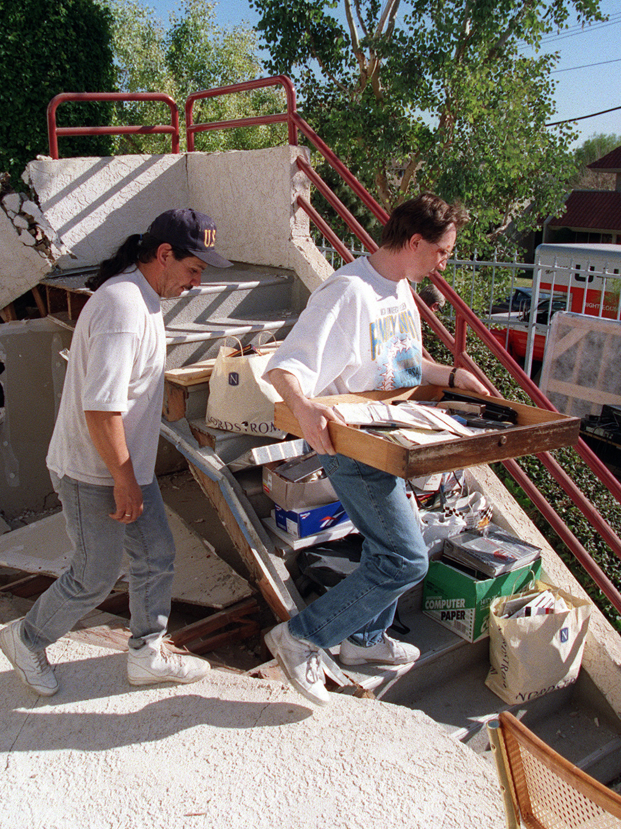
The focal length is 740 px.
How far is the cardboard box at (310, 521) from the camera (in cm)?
359.6
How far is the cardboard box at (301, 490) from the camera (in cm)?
362.5
